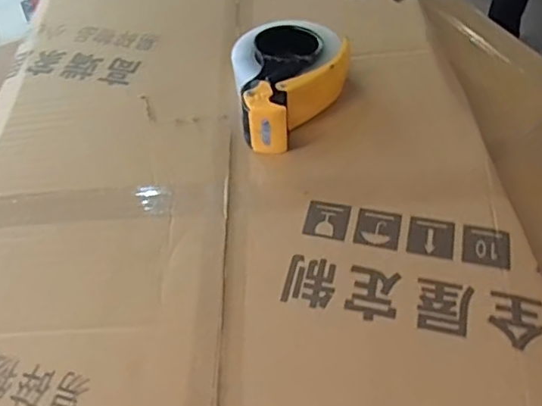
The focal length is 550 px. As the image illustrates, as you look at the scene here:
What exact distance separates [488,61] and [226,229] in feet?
1.525

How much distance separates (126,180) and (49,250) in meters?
0.108

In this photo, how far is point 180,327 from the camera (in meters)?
0.472

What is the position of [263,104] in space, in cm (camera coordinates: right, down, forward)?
(-0.8, -9.9, 56.0)

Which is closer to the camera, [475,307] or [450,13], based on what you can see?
[475,307]

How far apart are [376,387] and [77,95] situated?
50.1 cm

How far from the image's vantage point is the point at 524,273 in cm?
48.3

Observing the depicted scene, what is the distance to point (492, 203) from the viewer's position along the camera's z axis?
537mm

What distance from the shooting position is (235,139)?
2.034 feet

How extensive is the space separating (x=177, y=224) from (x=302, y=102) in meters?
0.185

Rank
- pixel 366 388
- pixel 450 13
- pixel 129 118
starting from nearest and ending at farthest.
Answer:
pixel 366 388
pixel 129 118
pixel 450 13

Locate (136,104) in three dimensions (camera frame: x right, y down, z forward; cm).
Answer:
(-16.2, -11.9, 66.7)

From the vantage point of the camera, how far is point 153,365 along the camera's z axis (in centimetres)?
45.1

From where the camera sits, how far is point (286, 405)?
1.411ft

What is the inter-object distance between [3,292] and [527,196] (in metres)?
1.404

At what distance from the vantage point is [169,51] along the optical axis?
0.726m

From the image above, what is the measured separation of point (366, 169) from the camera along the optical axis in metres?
0.576

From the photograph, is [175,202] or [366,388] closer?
[366,388]

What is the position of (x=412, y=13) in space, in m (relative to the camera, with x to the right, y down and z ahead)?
(0.191, -0.257, 0.751)

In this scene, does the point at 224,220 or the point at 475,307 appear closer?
the point at 475,307

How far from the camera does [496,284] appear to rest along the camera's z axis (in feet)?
1.574

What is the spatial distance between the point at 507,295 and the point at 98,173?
425mm

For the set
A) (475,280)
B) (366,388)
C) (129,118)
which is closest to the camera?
(366,388)
